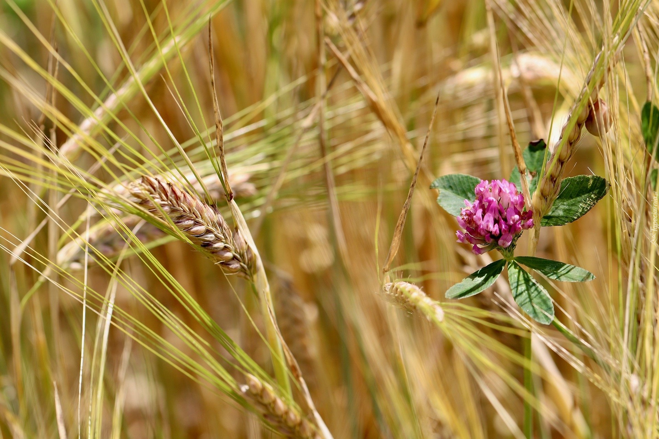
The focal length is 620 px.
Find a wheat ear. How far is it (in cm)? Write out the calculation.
Position in the image: (568, 143)
Opposite edges: (535, 228), (602, 52)
Size in the image = √((602 − 535)² + (228 − 52)²) = 188 px
Real size ≈ 6.1 cm
Depth = focal length × real size / size in the image = 620 × 6.1 / 188 = 20.1 cm
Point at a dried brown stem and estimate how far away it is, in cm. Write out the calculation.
Position in the image: (408, 199)
Opposite edges: (385, 272), (439, 95)
Size in the image = √((439 − 385)² + (272 − 95)²) = 185 px
Real size ≈ 6.4 cm
Depth = focal length × real size / size in the image = 620 × 6.4 / 185 = 21.4 cm
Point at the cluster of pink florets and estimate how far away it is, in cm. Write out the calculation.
Position in the image: (494, 216)
Opposite edges: (464, 243), (519, 192)
Size in the image = √((519 − 464)² + (243 − 192)²) = 75 px
Real size ≈ 2.5 cm
Depth = focal length × real size / size in the image = 620 × 2.5 / 75 = 20.7 cm
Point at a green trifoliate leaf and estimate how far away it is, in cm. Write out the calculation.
Position in the image: (556, 269)
Opposite edges: (515, 259), (593, 278)
Size in the image = √((593 − 515)² + (278 − 259)²) = 80 px
Real size ≈ 2.8 cm
Depth = focal length × real size / size in the image = 620 × 2.8 / 80 = 21.7 cm
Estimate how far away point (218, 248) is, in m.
0.232
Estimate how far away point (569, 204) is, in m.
0.213
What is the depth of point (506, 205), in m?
0.214
